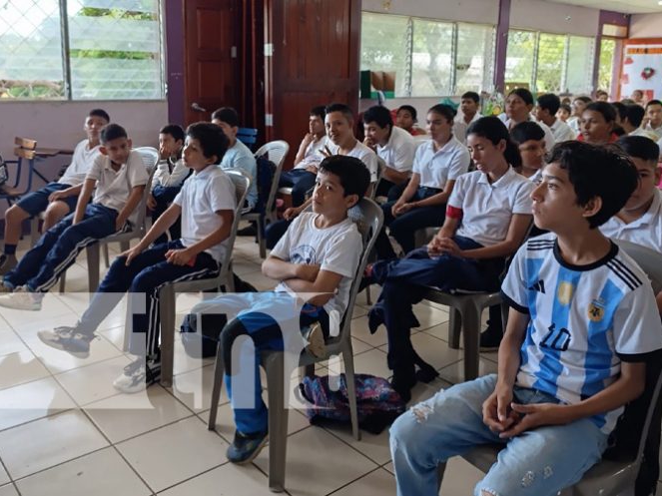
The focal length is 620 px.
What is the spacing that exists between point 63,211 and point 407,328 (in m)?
2.48

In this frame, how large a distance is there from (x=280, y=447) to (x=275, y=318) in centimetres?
37

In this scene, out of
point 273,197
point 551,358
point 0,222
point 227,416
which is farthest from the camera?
point 0,222

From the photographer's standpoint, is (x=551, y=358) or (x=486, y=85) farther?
(x=486, y=85)

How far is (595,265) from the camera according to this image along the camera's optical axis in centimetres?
129

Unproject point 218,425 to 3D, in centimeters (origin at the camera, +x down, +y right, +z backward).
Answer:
(62, -39, -214)

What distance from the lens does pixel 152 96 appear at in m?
5.69

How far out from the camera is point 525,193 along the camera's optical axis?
2.33 metres

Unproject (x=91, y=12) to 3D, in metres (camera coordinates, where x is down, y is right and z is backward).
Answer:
(-1.98, -2.02, -5.20)

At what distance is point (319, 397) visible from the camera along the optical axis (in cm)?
218

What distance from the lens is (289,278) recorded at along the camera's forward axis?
2033mm

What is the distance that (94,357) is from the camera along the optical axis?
2.67m

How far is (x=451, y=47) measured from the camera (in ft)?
28.0

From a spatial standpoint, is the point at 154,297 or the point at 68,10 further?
the point at 68,10

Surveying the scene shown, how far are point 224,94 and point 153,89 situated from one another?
0.67 metres

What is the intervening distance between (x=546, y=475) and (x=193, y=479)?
1.09 meters

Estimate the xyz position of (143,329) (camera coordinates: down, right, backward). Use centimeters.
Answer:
(32, -74, -244)

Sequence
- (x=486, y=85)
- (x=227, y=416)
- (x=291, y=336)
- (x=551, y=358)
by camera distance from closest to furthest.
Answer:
(x=551, y=358) → (x=291, y=336) → (x=227, y=416) → (x=486, y=85)

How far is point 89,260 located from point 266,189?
1.28m

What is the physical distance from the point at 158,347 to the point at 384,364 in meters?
0.94

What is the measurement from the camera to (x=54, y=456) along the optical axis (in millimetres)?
1959

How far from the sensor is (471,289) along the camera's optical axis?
2.23 metres
